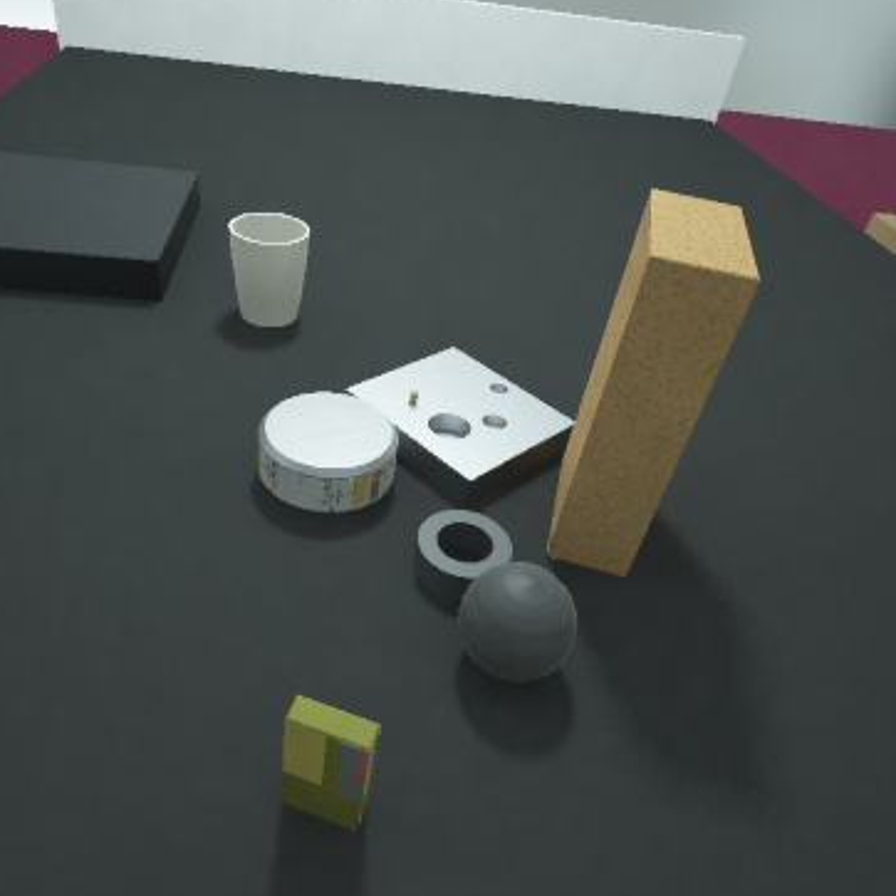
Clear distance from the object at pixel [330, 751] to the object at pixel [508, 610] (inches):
3.1
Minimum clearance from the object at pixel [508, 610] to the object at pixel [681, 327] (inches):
2.1
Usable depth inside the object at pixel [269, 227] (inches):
2.6
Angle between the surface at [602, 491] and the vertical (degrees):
0
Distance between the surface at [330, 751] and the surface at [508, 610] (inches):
4.2
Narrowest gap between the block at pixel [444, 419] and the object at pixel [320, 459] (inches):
0.3
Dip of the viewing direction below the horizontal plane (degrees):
37
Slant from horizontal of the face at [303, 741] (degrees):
89
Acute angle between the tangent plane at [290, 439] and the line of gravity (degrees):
90
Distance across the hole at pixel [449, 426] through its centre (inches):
1.2
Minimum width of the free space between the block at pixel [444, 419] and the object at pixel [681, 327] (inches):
0.3
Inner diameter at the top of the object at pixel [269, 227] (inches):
2.3
